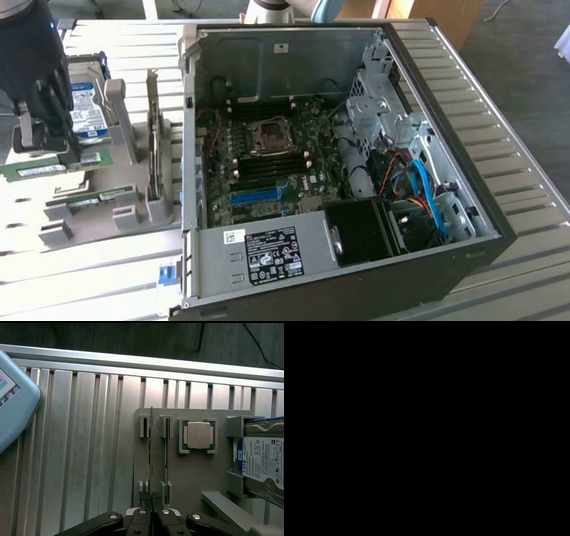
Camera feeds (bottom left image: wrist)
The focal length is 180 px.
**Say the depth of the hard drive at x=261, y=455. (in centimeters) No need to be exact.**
23

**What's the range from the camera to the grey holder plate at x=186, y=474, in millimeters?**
297

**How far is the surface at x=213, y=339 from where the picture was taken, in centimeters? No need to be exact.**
120

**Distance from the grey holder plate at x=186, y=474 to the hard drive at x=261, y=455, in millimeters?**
114

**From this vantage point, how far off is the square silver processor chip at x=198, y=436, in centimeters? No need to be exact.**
28

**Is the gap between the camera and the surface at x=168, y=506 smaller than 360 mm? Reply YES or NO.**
YES

